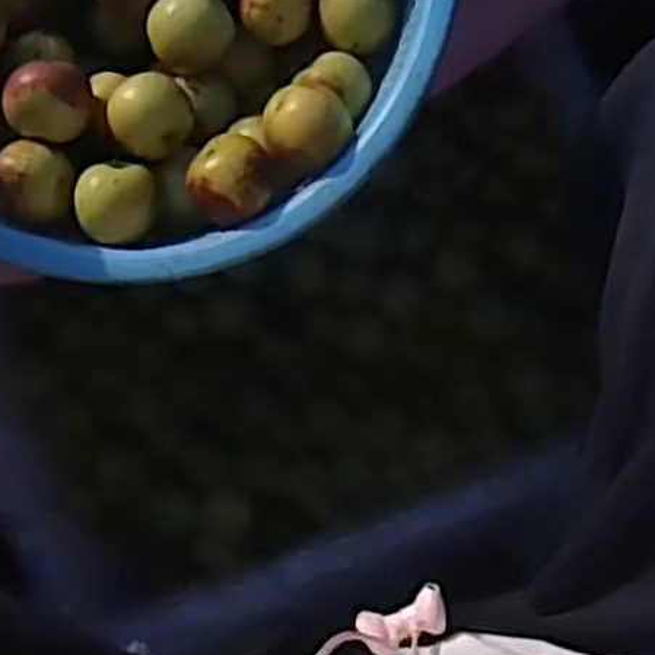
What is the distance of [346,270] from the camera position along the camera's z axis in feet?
2.14

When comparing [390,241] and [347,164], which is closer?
[347,164]

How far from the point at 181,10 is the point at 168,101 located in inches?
1.76

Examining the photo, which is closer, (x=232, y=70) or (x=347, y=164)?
(x=347, y=164)

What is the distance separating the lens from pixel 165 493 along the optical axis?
0.64 meters

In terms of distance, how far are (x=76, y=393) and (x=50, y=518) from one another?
7.9 centimetres

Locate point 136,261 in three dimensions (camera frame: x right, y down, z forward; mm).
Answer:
(-76, -26, 404)

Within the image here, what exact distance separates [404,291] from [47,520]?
259mm

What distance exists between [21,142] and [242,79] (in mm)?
108

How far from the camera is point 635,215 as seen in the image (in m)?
0.40

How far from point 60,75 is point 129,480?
31.5 centimetres

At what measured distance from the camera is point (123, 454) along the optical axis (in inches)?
25.48

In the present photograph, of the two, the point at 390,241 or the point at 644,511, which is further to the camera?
the point at 390,241

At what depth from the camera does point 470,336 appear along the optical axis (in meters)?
0.65

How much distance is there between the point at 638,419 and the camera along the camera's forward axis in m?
0.40

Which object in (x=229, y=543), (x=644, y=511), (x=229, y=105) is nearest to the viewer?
(x=644, y=511)

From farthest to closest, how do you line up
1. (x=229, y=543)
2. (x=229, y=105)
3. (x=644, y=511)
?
(x=229, y=543) > (x=229, y=105) > (x=644, y=511)

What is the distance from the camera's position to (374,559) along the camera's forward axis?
1.935 ft

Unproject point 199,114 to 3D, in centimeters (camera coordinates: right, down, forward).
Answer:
(-5.5, -9.1, 43.0)

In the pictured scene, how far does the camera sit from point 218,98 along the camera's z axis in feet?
1.44

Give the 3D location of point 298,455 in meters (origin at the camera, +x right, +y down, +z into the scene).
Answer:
(-0.018, 0.078, 0.633)

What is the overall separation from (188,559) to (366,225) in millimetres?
237

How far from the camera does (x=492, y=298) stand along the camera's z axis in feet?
2.12
